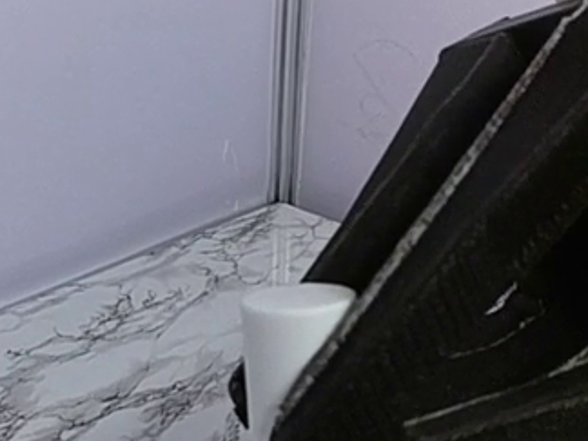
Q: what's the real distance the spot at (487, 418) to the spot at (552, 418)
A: 0.009 m.
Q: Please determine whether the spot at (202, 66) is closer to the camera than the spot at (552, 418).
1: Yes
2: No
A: 2: No
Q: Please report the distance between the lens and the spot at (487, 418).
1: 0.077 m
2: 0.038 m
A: 1: 0.077 m
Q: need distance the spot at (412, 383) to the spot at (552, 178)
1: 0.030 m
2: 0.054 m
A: 1: 0.030 m
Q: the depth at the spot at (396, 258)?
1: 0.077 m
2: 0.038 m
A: 1: 0.077 m
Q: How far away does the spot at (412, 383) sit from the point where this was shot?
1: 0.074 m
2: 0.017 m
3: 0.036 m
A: 1: 0.074 m
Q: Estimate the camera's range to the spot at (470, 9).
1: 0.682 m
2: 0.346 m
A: 1: 0.682 m
